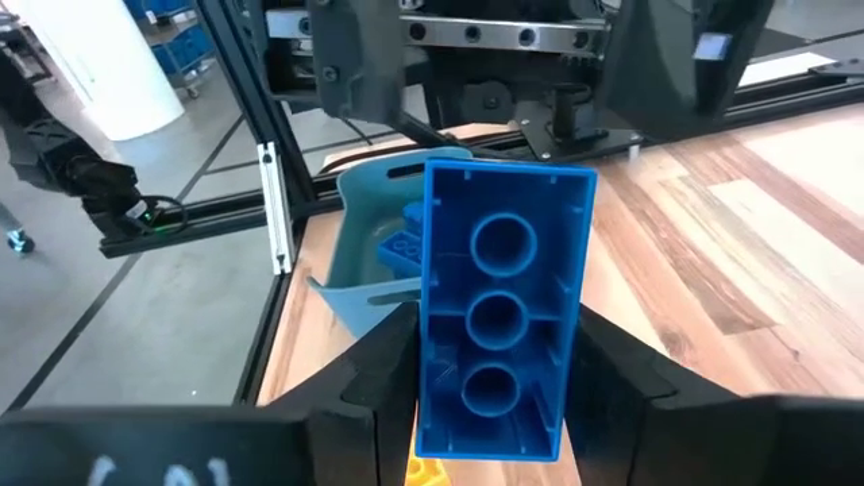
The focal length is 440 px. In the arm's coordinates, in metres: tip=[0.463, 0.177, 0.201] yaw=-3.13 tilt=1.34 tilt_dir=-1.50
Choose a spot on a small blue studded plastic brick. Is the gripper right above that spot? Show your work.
Small blue studded plastic brick: at (498, 324)
Spot straight below the gripper: (479, 319)
Offset right in the image ≈ 0.005 m
Offset up in the image ≈ -0.009 m
Image right, in the arm's axes = (cos(yaw), sin(yaw)) = (cos(-3.13), sin(-3.13)) = (-1.000, -0.012)
Image up, in the arm's axes = (-sin(yaw), cos(yaw)) = (0.012, -1.000)
Move = offset right × image right + offset up × image up = 0.005 × (-1.000, -0.012) + (-0.009) × (0.012, -1.000) = (-0.005, 0.009) m
Goal = tip + move = (0.463, 0.177) + (-0.005, 0.009) = (0.458, 0.186) m
Distance to move = √((-0.005)² + 0.009²) = 0.010 m
Lined up (within 0.02 m)? 0.010 < 0.02, so yes
